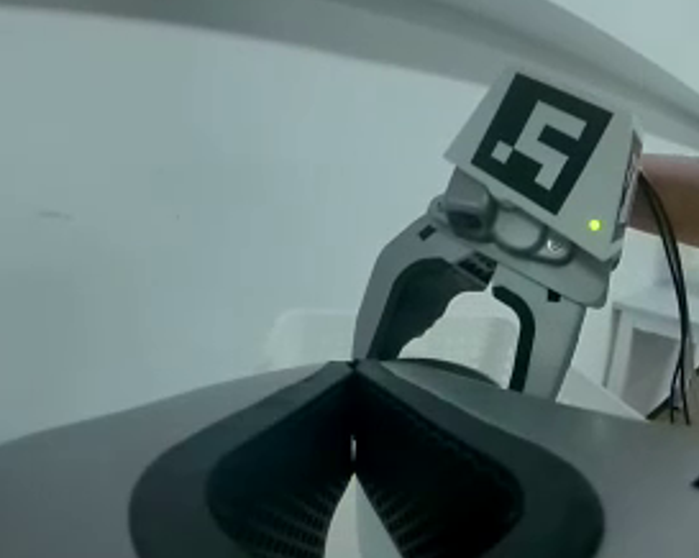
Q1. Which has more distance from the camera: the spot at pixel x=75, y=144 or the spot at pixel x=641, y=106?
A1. The spot at pixel x=641, y=106.

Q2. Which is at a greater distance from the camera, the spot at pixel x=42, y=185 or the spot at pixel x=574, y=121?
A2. The spot at pixel x=42, y=185.

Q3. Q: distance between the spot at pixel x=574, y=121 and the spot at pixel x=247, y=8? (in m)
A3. 0.544 metres.

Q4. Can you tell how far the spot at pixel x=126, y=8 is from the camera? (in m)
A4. 0.412 metres.

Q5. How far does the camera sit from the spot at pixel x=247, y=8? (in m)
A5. 0.480 metres.

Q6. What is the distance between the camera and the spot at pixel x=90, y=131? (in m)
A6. 0.451 metres.

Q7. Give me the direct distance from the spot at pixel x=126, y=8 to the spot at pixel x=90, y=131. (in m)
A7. 0.186 metres.

